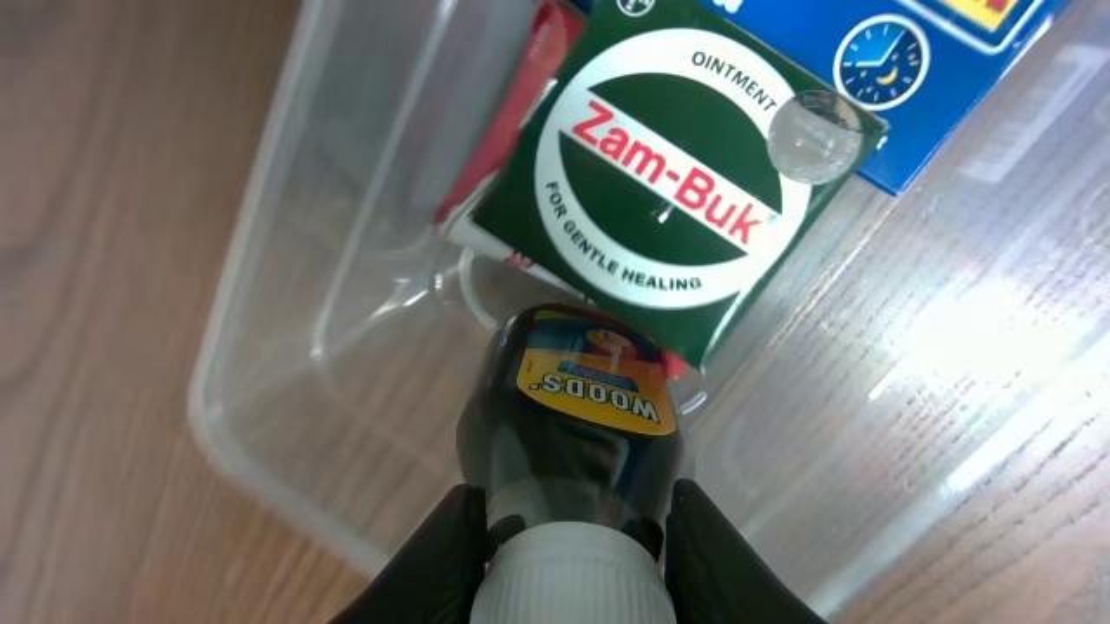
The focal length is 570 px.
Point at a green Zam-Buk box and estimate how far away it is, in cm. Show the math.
Pixel: (691, 148)
Edges: (592, 297), (758, 41)
Span in pixels = sqrt((758 - 592)^2 + (297 - 41)^2) = 305 px
Physical span ≈ 6.0 cm
Depth = focal length * physical span / span in pixels = 570 * 6.0 / 305 = 11.2 cm
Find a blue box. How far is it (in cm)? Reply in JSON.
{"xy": [914, 54], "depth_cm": 12.9}
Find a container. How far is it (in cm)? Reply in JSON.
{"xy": [895, 397], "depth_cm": 18.6}
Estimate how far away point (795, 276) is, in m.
0.18
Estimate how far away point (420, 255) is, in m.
0.21
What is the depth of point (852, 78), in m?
0.13
